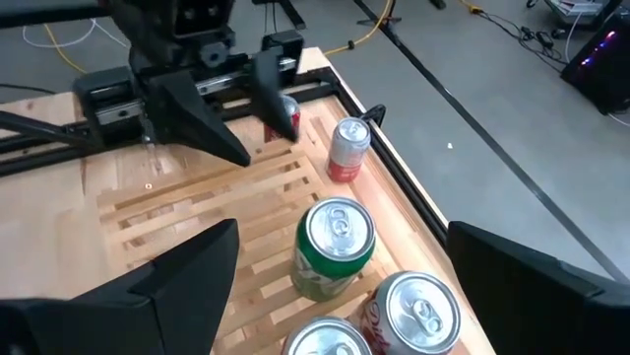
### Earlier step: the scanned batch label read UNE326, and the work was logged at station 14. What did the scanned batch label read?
The scanned batch label read UNE326.

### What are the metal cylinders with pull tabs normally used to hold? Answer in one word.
Drinks

### Am I, at my fingertips, closer than 20 centimetres to the green can at (x=335, y=247)? Write 1 for yes and 0 for no.
1

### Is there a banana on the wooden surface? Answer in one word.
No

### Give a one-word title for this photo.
Cans

